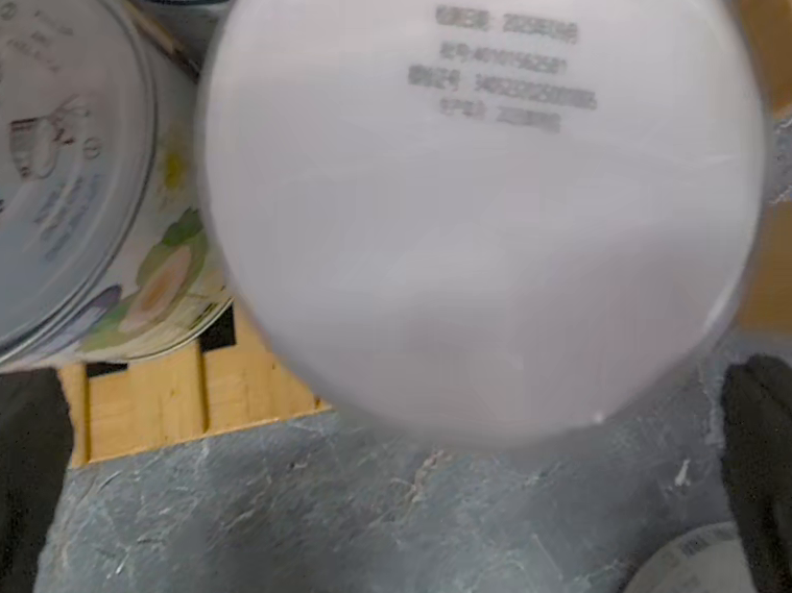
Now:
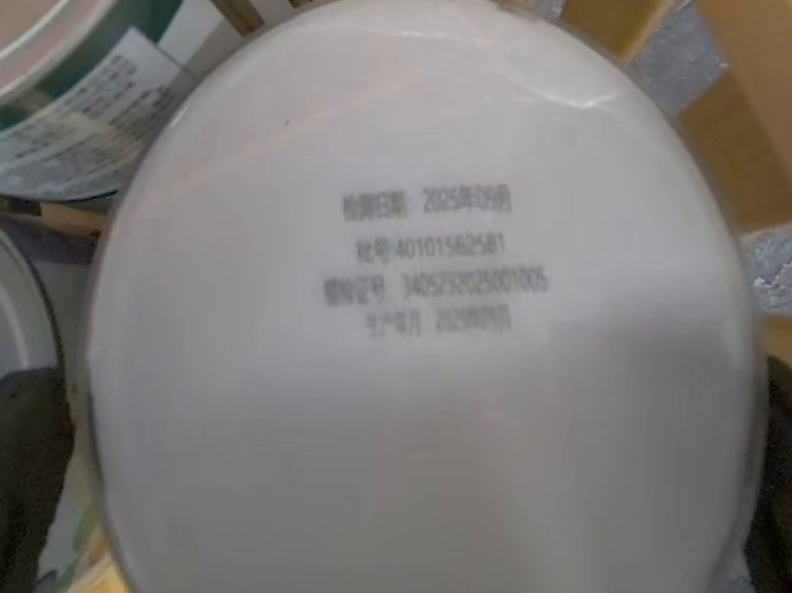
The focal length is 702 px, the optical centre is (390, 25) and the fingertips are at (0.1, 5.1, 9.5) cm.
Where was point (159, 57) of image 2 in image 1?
out of view
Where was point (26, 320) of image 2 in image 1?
[128, 81]
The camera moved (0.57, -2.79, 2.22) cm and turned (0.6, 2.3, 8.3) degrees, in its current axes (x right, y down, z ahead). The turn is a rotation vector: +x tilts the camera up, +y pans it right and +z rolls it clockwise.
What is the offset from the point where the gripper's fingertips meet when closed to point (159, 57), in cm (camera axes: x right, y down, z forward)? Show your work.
Match in image 1: out of view, so can't triangulate
Depth by eye ≈ 10.6 cm
Right of the camera = (x − centre x) × depth ÷ focal length = (159 − 390) × 10.6 ÷ 702 = -3.5 cm
Down from the camera = (y − centre y) × depth ÷ focal length = (57 − 25) × 10.6 ÷ 702 = 0.5 cm
From the fingertips = (right, down, depth) − fingertips = (-3.5, 0.5, 10.6) − (0.1, 5.1, 9.5) = (-3.6, -4.6, 1.1) cm
Between the fingers? no
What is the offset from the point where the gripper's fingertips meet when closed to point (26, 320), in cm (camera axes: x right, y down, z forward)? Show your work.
Match in image 1: (128, 81)
Lens distortion: small, but non-square pixels can throw off triangulation
Depth by eye ≈ 11.6 cm
Right of the camera ≈ -6.0 cm
Down from the camera ≈ 4.6 cm
From the fingertips = (right, down, depth) − fingertips = (-6.0, 4.6, 11.6) − (0.1, 5.1, 9.5) = (-6.1, -0.5, 2.1) cm
Between the fingers? no
